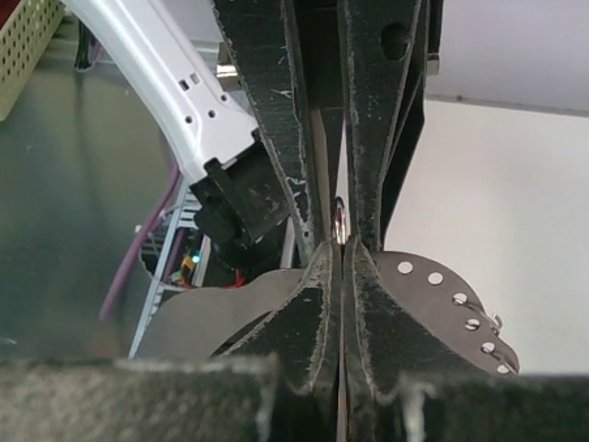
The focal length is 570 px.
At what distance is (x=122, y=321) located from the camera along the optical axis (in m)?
0.533

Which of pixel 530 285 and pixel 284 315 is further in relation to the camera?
pixel 530 285

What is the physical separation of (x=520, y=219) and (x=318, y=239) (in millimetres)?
502

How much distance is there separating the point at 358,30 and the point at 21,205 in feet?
1.817

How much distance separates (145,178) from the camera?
626 millimetres

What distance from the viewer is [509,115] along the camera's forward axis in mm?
686

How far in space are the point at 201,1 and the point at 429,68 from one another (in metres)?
0.591

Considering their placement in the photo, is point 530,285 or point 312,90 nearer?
point 312,90

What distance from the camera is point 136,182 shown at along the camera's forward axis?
0.623m

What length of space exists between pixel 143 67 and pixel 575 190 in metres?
0.484

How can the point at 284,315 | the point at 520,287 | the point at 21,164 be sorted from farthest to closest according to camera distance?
the point at 21,164 → the point at 520,287 → the point at 284,315

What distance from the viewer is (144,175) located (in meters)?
0.628

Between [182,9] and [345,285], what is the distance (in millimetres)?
692

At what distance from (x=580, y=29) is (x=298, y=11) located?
647 millimetres

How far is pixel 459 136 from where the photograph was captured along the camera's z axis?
2.188 ft

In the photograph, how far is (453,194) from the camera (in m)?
0.617

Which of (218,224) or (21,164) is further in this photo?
(21,164)

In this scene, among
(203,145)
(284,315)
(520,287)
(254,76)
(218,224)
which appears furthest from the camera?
(520,287)

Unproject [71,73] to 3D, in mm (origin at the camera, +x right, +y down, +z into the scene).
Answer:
(-276, -184, 718)

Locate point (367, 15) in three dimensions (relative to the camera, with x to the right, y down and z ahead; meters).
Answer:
(0.018, -0.050, 0.133)

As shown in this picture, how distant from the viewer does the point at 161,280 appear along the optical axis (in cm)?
55.6

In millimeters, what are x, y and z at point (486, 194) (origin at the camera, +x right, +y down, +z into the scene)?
(217, -30, 617)

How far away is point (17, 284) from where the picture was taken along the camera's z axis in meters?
0.554
